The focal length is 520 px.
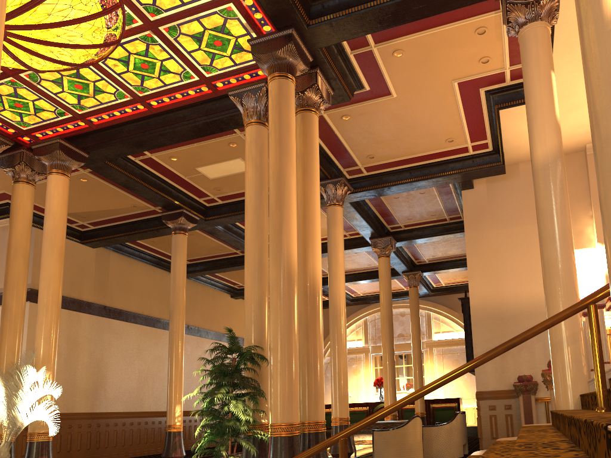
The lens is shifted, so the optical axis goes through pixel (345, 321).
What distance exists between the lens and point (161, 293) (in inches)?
679

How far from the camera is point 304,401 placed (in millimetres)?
6817

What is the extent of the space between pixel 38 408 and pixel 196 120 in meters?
5.23

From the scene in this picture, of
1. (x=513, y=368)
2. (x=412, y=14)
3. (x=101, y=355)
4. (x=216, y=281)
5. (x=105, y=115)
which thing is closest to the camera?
(x=412, y=14)

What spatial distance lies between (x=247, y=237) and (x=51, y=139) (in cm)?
441

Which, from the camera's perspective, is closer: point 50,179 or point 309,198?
point 309,198

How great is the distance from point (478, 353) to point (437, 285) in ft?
36.7

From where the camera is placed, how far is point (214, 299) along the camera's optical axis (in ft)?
66.4

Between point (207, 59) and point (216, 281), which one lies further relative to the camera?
point (216, 281)

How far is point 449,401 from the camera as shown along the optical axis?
19207 millimetres

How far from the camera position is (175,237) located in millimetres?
12225

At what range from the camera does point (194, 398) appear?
18.4 metres

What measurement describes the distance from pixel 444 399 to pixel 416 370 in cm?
209

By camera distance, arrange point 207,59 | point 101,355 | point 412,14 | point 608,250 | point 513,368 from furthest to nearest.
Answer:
point 101,355
point 513,368
point 207,59
point 412,14
point 608,250

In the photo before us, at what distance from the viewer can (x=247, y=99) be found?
7.79 m

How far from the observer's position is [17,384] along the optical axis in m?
8.05

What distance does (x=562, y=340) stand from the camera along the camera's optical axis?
542 cm

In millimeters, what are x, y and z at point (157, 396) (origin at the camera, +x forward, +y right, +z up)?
(16620, -6026, -2420)

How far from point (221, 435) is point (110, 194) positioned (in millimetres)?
8198

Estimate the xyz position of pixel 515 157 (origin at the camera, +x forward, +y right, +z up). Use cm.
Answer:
(1126, 362, 357)

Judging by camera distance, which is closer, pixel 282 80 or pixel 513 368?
pixel 282 80

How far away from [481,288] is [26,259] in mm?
8919

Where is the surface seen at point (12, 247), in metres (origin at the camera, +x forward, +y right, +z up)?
(9.09, -5.87, 1.29)
